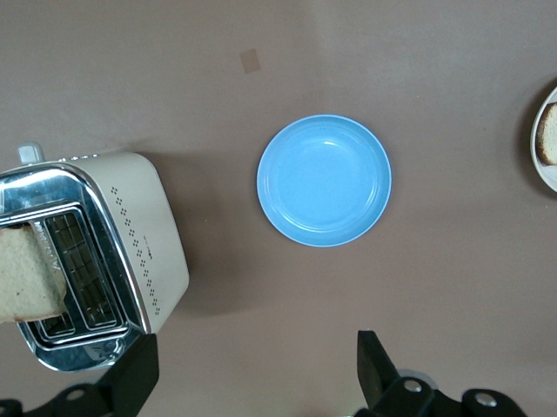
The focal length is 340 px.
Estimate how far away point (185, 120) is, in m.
0.505
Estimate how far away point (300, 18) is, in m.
0.468
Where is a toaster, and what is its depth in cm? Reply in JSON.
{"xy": [97, 213], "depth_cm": 35.6}
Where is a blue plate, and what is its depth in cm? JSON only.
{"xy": [324, 173], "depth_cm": 51.2}
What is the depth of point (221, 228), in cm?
54.5
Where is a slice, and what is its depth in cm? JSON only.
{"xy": [31, 295], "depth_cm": 36.3}
